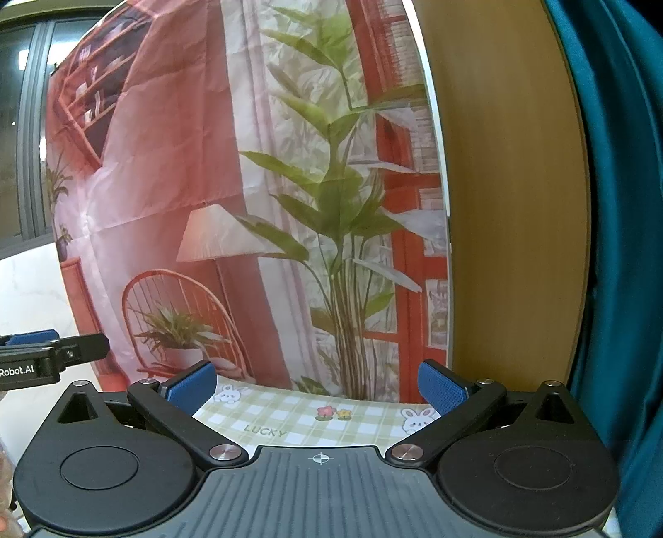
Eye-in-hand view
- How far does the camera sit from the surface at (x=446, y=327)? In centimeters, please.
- about 58.2 cm
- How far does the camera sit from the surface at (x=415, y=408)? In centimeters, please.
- about 61.6 cm
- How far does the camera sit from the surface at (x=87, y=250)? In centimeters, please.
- about 78.6 cm
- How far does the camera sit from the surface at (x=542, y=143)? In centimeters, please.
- about 41.1 cm
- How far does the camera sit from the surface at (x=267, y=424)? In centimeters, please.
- about 62.0 cm
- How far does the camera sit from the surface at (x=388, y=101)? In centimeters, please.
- about 47.6 cm
